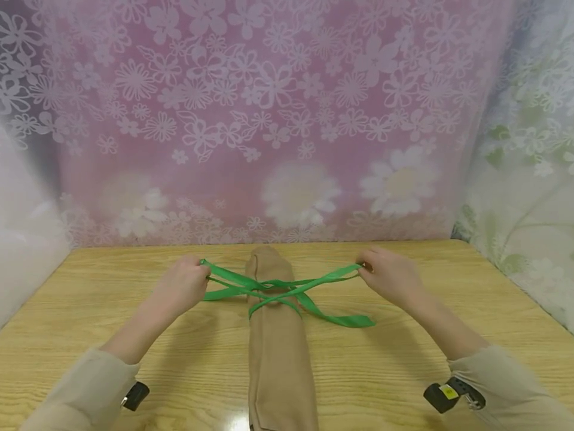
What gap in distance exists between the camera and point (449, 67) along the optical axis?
20.98 inches

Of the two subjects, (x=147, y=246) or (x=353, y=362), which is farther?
(x=147, y=246)

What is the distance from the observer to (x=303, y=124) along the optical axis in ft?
1.85

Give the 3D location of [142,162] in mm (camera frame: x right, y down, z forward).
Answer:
(-298, -121, 572)

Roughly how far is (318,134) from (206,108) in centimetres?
22.5

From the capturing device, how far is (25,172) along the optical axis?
1.687ft

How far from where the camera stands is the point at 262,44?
491 millimetres

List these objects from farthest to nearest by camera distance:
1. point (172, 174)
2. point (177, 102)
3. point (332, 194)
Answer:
point (332, 194), point (172, 174), point (177, 102)

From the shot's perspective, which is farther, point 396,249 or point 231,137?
point 396,249

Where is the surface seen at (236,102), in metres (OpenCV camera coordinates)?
(-0.095, -0.235, 0.533)

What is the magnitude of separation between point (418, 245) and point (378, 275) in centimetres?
38.0

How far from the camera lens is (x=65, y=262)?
62.3 centimetres

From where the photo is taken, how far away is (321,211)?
2.260 feet

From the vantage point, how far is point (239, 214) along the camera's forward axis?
0.67m

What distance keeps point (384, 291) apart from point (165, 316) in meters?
0.29

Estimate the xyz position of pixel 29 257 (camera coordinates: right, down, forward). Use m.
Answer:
(-0.509, 0.093, 0.531)

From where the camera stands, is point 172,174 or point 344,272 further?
point 172,174

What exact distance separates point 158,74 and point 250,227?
39.2cm

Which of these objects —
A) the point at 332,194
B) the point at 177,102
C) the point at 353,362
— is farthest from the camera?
the point at 332,194

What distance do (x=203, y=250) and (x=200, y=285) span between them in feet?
0.99

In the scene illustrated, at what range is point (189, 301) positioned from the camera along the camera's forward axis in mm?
375

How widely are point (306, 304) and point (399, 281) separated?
0.21 meters

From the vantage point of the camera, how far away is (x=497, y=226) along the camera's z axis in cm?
67.9
